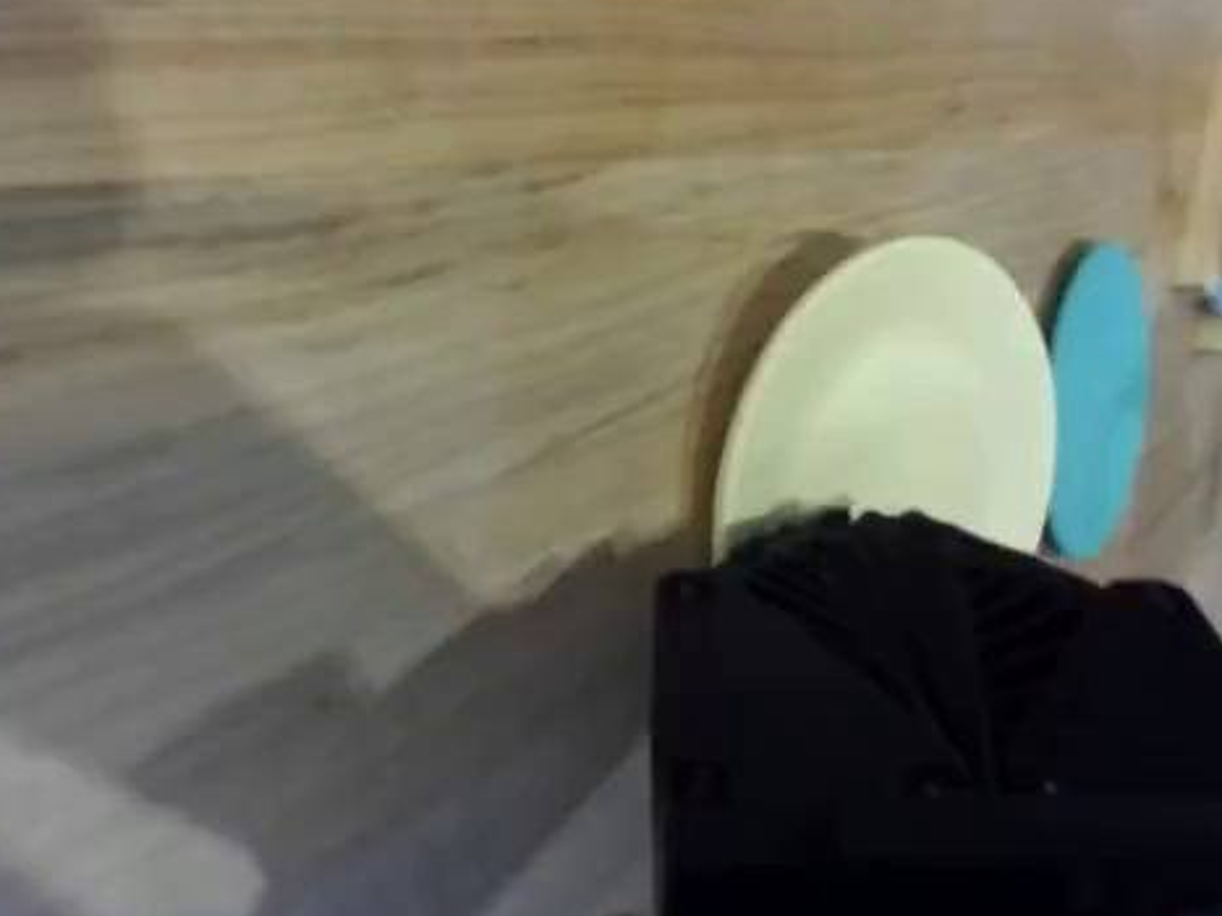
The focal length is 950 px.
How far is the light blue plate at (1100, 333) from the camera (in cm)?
35.4
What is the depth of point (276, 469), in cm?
12.1
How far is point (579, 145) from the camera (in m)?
0.155
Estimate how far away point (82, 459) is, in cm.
10.4
